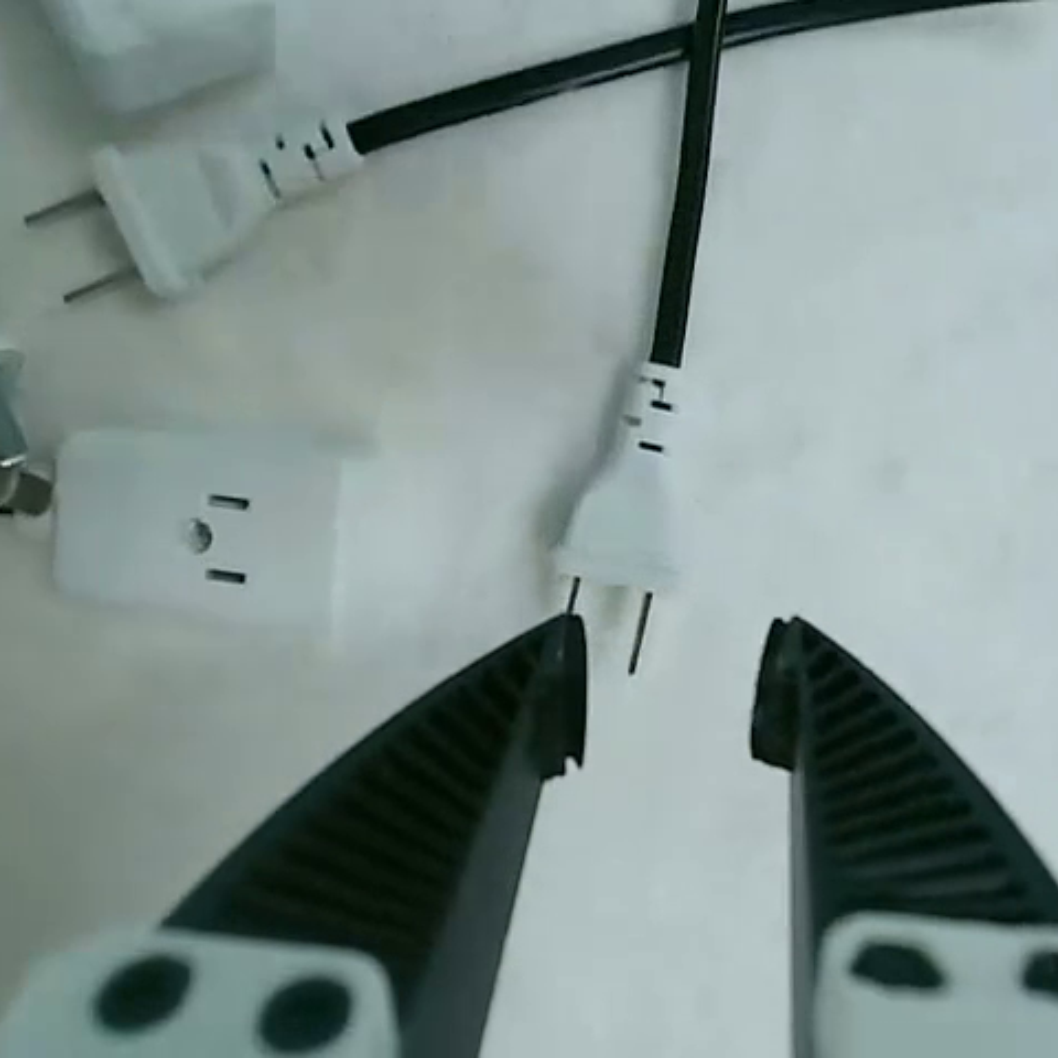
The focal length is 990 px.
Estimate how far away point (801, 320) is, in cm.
16.8
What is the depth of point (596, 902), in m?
0.187
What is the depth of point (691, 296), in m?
0.167
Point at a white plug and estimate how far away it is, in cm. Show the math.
Position in the image: (146, 54)
Endpoints: (73, 56), (272, 56)
Span in the image = 272 − 73 = 199 px
Real span ≈ 2.8 cm
Distance from the camera = focal length × real span ÷ span in the image = 990 × 2.8 ÷ 199 = 13.9 cm
